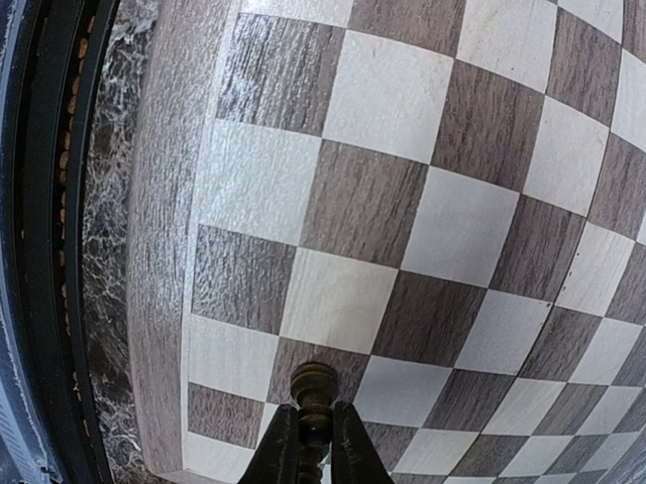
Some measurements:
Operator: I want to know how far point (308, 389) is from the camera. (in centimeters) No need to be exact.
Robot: About 10 cm.
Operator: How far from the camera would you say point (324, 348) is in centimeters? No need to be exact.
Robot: About 11 cm.
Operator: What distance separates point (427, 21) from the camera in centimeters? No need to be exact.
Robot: About 8 cm.
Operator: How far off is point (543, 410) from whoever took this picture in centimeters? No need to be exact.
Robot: About 11 cm.
